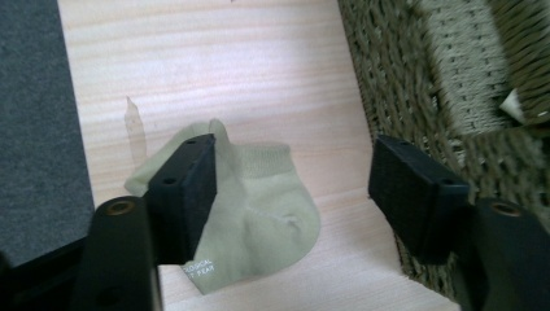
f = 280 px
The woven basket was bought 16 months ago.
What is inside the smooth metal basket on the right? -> The basket is woven, not smooth metal.
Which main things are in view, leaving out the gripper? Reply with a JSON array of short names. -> ["pale green sock", "woven basket", "dark grey fabric-like surface", "light wooden surface"]
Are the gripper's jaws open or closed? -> The gripper's jaws are open.
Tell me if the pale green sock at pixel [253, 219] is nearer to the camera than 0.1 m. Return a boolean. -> False
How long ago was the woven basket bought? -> The woven basket was bought 16 months ago.
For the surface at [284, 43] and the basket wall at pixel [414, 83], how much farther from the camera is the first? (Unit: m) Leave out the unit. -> 0.047
